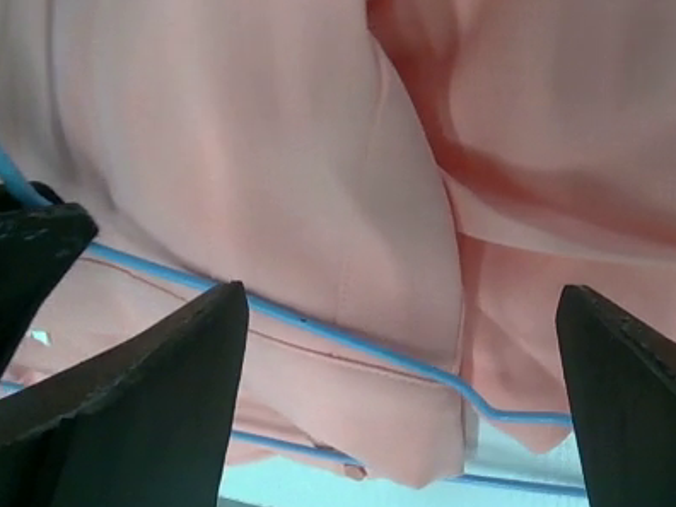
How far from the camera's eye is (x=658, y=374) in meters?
0.092

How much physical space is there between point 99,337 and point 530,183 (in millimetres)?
155

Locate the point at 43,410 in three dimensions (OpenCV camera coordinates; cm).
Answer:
(-3.5, 1.9, 8.3)

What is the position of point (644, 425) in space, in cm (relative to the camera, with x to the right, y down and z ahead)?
(4.7, 2.6, 9.6)

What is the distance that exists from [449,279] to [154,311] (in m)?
0.102

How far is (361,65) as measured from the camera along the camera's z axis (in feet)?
0.594

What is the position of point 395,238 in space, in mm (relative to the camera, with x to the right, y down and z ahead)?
(17, -4, 185)

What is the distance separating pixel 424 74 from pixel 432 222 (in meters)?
0.042

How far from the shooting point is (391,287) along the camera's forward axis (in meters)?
0.189

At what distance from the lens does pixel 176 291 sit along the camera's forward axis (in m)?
0.223

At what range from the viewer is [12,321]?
197mm

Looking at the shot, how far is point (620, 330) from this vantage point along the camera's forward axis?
0.374 feet

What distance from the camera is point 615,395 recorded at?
0.359ft

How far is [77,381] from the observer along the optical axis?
9.7cm

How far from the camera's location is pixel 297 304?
0.203m

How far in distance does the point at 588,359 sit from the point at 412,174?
7.6cm

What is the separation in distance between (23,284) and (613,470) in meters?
0.165

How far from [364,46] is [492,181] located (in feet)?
0.167
